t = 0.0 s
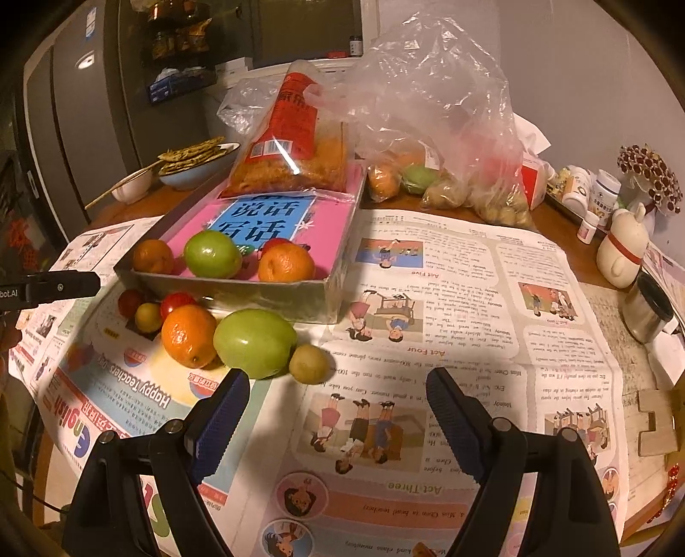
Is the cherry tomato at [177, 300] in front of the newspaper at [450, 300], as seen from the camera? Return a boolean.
true
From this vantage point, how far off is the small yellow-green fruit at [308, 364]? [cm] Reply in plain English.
The camera's distance to the small yellow-green fruit at [308, 364] comes out to 14.1 cm.
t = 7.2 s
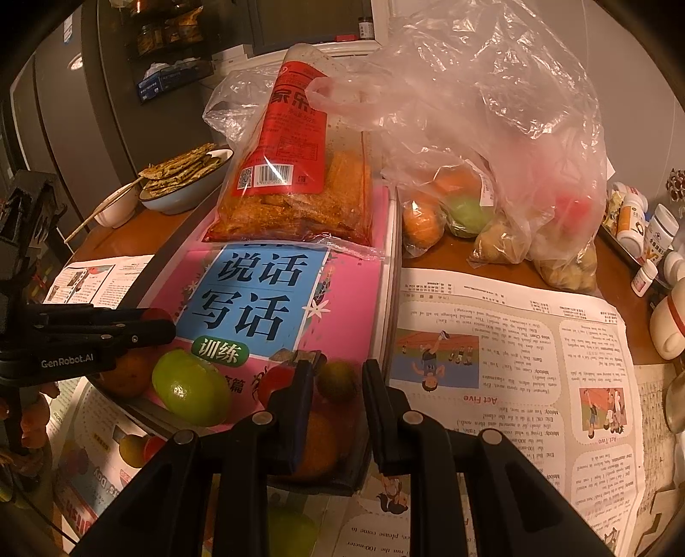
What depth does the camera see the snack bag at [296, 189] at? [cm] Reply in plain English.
The estimated depth of the snack bag at [296, 189] from the camera is 20.8 cm.
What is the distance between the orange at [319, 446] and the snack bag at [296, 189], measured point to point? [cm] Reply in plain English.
The direct distance between the orange at [319, 446] and the snack bag at [296, 189] works out to 19.3 cm.
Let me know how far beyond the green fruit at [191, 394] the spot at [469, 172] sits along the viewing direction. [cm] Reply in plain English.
Depth-wise, the spot at [469, 172] exceeds the green fruit at [191, 394] by 6.9 cm.
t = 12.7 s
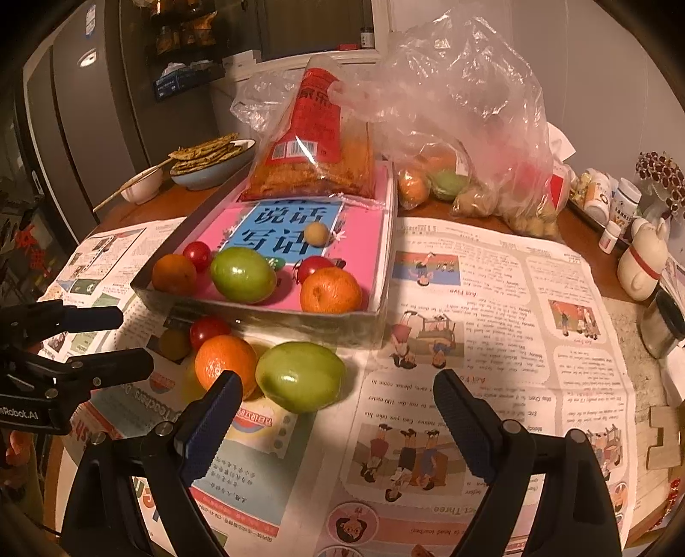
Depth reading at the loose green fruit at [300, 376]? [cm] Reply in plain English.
The estimated depth of the loose green fruit at [300, 376] from the camera is 13.2 cm.
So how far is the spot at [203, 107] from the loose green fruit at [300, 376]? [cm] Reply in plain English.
The 3D distance between the spot at [203, 107] and the loose green fruit at [300, 376] comes to 143.0 cm.
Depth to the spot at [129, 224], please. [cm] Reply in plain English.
In this image, the depth of the spot at [129, 224] is roughly 37.2 cm.
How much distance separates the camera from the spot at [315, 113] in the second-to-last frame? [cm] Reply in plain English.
From where the picture was taken, the spot at [315, 113] in the second-to-last frame is about 21.8 cm away.
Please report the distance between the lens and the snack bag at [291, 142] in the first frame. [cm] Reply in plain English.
The snack bag at [291, 142] in the first frame sits 28.6 cm from the camera.
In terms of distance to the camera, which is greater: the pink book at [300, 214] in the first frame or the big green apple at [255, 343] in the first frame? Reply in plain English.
Of the pink book at [300, 214] in the first frame and the big green apple at [255, 343] in the first frame, the one with the larger depth is the pink book.
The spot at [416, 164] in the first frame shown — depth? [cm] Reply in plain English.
The camera is separated from the spot at [416, 164] in the first frame shown by 28.5 cm.
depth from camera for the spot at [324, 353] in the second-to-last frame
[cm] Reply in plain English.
The spot at [324, 353] in the second-to-last frame has a depth from the camera of 16.6 cm.
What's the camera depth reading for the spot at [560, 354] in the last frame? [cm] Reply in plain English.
The picture puts the spot at [560, 354] in the last frame at a depth of 15.4 cm.
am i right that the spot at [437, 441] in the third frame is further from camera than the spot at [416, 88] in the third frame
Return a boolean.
false
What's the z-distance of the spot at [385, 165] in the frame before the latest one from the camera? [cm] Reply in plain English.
The estimated depth of the spot at [385, 165] in the frame before the latest one from the camera is 22.8 cm.
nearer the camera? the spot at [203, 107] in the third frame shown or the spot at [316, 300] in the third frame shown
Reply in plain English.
Of the spot at [203, 107] in the third frame shown and the spot at [316, 300] in the third frame shown, the shallower in depth is the spot at [316, 300] in the third frame shown.
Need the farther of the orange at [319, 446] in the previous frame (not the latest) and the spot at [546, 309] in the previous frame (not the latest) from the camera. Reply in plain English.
Of the pair the orange at [319, 446] in the previous frame (not the latest) and the spot at [546, 309] in the previous frame (not the latest), the one farther out is the spot at [546, 309] in the previous frame (not the latest).
